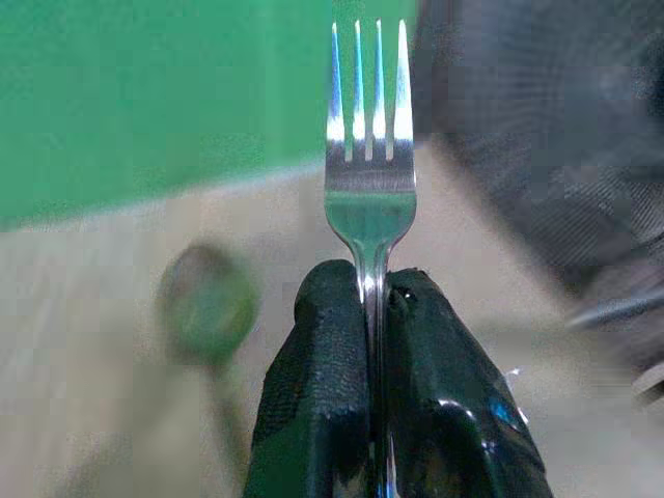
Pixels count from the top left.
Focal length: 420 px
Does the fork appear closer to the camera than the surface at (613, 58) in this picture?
Yes.
